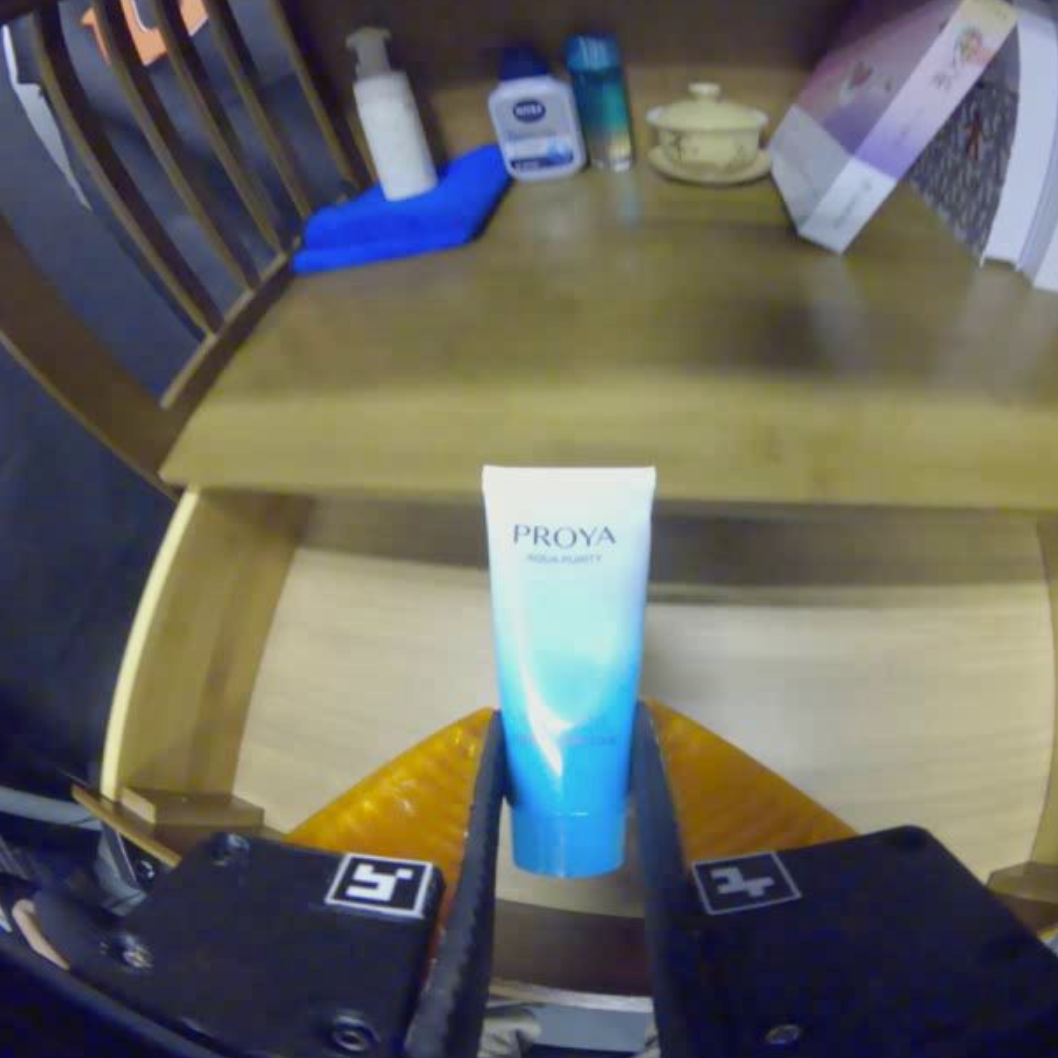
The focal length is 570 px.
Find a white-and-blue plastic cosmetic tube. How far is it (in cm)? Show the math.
Location: (568, 648)
Edge pixels: (497, 672), (639, 673)
Size in pixels = sqrt((639 - 497)^2 + (673 - 672)^2) = 142 px
Actual size: about 3.3 cm
Depth = focal length * actual size / size in pixels = 570 * 3.3 / 142 = 13.2 cm
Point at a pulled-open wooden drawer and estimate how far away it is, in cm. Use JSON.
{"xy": [841, 692], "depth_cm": 24.7}
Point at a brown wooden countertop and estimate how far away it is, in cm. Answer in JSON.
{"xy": [666, 359], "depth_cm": 23.1}
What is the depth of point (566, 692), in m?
0.120
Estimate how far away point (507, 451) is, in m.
0.216
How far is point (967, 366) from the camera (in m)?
0.205
